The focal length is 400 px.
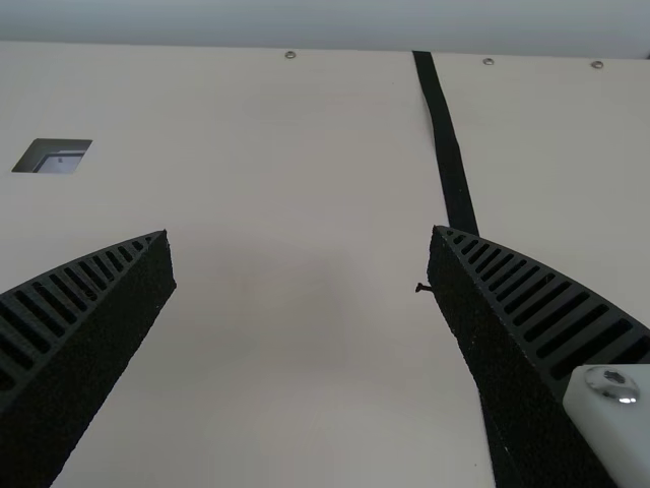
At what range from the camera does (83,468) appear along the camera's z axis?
0.238 meters

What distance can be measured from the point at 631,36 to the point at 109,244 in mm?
714

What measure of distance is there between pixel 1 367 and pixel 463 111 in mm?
476

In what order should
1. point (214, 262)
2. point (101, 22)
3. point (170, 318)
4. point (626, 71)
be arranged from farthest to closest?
1. point (101, 22)
2. point (626, 71)
3. point (214, 262)
4. point (170, 318)

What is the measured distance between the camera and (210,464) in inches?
9.45

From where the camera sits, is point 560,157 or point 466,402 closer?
point 466,402

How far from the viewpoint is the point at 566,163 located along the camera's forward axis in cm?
40.6

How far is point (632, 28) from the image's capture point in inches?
21.64

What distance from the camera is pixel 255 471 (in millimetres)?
238

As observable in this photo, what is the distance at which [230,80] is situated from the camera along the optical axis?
491mm

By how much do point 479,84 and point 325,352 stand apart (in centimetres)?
39.2

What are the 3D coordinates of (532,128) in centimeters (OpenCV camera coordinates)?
(23.0, -12.8, 44.0)

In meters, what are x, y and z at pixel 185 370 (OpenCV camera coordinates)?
(-0.097, 0.088, 0.274)

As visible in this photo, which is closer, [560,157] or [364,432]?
[364,432]

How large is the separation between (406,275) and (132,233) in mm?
238

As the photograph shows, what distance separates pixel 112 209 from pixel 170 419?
0.202 m

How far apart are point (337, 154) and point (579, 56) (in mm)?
433

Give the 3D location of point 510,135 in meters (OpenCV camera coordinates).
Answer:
(0.201, -0.117, 0.432)

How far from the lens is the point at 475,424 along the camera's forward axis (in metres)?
0.255

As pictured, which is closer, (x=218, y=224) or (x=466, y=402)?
(x=466, y=402)

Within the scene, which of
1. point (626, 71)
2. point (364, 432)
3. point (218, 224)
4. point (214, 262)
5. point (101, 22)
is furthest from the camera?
point (101, 22)

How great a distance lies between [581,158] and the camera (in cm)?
41.2

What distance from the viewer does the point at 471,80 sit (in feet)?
1.628
